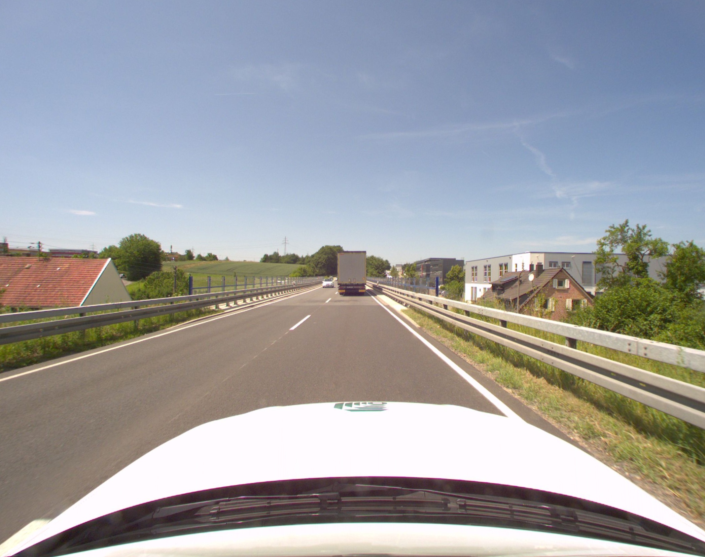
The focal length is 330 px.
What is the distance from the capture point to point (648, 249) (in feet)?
58.3

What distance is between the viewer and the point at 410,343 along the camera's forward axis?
7719mm

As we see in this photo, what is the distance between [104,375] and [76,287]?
43923mm

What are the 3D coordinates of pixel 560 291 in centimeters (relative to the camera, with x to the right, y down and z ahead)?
(2313, 141, 3612)

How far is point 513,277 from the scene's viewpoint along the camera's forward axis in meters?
46.9

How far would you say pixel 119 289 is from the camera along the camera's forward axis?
144 feet

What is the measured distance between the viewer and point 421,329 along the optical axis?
9995 millimetres

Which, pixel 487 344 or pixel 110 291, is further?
pixel 110 291

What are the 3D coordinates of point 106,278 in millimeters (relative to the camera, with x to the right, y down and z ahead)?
(-31085, -9, 41420)

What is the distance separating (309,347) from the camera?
24.2 ft

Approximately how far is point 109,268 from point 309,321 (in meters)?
42.0

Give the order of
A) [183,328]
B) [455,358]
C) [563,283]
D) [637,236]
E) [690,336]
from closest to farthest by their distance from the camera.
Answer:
1. [455,358]
2. [183,328]
3. [690,336]
4. [637,236]
5. [563,283]

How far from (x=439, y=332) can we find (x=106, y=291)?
153ft

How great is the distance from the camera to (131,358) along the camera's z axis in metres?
6.68

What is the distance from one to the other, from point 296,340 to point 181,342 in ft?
9.55

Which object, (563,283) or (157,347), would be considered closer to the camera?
(157,347)

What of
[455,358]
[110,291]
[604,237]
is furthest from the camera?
[110,291]

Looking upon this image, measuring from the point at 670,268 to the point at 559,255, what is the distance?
6788 cm

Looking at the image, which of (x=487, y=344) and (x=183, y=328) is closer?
(x=487, y=344)

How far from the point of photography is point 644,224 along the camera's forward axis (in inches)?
723

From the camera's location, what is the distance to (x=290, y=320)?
12759mm

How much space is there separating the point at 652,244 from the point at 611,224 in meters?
2.42

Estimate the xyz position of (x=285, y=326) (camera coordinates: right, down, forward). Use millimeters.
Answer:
(-2209, 1575, 10757)
